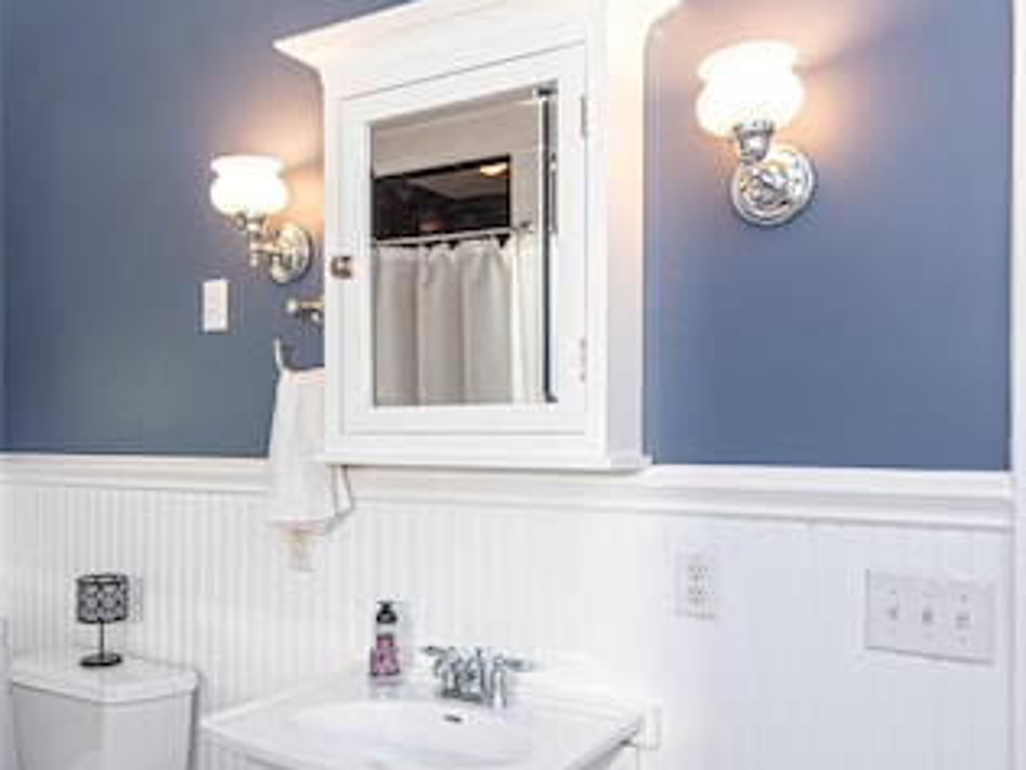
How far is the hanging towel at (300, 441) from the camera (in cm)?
206.4
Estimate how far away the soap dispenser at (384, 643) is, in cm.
195.5
